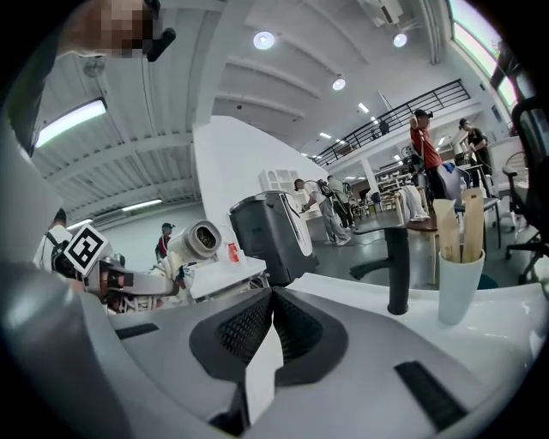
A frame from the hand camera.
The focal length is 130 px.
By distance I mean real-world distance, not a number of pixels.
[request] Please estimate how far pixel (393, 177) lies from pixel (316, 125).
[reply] ~456.3 cm.
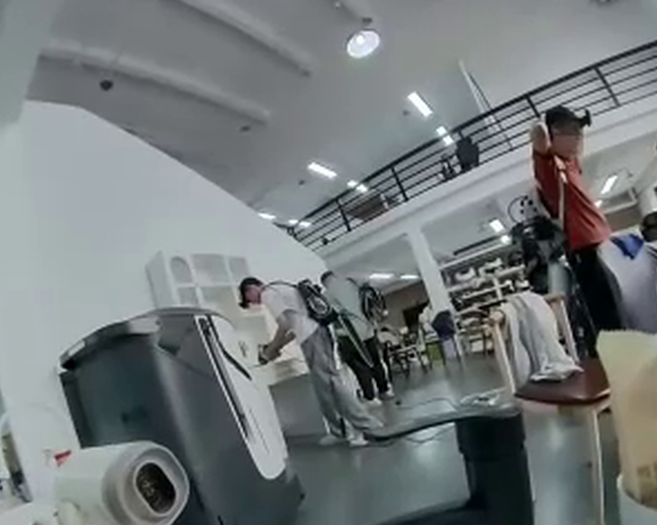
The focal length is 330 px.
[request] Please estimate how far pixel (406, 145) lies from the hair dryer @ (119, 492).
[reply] ~903.6 cm.
